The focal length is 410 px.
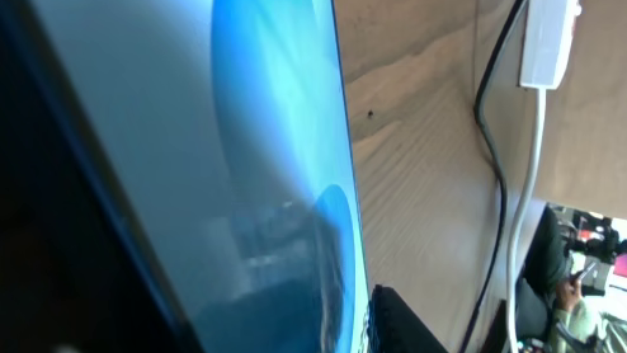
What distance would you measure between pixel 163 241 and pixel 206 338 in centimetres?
2.0

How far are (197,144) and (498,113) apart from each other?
0.255m

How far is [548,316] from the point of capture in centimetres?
168.1

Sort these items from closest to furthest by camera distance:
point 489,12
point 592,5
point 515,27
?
point 489,12 → point 515,27 → point 592,5

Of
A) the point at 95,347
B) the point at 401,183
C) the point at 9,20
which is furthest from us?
the point at 401,183

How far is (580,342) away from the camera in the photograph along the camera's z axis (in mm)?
1549

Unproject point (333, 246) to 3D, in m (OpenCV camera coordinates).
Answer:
(0.005, 0.017, 0.102)

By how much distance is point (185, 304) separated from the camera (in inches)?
2.57

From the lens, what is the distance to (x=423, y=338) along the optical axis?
2.79 inches

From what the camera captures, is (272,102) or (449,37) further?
(449,37)

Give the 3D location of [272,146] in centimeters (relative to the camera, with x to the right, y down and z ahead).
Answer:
(-0.8, -0.6, 7.9)

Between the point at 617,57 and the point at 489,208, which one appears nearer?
the point at 489,208

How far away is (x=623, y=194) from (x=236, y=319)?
2.834ft

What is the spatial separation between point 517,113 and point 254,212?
30.9 centimetres

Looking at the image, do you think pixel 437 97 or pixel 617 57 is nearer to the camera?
pixel 437 97

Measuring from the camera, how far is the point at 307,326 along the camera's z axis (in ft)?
0.305

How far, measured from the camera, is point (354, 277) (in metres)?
0.117

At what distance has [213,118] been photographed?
2.62 inches

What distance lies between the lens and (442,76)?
0.572ft

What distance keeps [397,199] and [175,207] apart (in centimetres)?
11.5

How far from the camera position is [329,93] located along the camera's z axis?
94 mm

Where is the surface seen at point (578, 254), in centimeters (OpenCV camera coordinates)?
(129.7, 38.2, 201.3)

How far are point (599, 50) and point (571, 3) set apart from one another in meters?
0.475
